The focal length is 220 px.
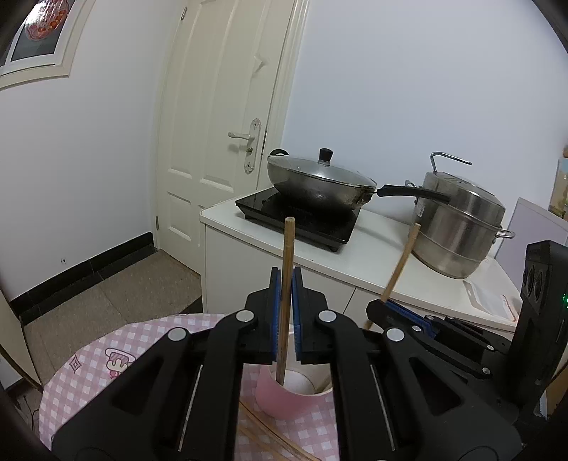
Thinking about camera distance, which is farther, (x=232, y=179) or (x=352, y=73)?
(x=232, y=179)

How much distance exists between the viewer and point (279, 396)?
15.6cm

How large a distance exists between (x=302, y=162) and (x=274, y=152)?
202mm

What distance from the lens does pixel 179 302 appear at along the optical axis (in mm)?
1119

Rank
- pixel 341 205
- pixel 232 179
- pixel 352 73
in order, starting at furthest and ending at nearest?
pixel 232 179 → pixel 352 73 → pixel 341 205

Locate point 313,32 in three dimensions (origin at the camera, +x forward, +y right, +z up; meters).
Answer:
(0.678, 0.121, 0.792)

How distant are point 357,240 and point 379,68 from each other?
66.2cm

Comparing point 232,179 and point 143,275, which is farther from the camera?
point 143,275

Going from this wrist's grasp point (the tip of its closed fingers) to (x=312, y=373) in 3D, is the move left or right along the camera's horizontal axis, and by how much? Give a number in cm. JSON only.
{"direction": "right", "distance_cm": 3.7}

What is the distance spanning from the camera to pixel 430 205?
0.469m

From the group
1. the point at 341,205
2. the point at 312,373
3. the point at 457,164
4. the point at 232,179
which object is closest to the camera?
the point at 312,373

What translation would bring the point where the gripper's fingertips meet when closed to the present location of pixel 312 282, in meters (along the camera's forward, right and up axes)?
(0.305, 0.055, -0.096)

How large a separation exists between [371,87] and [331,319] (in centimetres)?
86.4

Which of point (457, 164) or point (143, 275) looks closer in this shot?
point (457, 164)

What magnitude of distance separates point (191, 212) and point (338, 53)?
1.157m

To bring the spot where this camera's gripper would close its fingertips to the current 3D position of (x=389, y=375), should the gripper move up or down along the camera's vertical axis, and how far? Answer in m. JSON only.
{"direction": "down", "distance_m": 0.016}

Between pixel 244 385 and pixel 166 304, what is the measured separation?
1.097 m

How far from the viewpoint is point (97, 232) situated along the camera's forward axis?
1.056 metres

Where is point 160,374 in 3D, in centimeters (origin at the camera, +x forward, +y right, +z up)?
(4.4, -3.7, -4.6)

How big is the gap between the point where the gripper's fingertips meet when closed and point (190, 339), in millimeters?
74

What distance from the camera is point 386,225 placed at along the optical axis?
70.9cm

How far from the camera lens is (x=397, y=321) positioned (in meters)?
0.128

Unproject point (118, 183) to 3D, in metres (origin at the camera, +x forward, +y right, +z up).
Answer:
(1.128, -1.100, 0.235)

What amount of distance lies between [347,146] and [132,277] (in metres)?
1.478

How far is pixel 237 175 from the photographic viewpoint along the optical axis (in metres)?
1.033

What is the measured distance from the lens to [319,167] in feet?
1.931

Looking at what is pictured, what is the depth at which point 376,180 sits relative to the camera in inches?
30.75
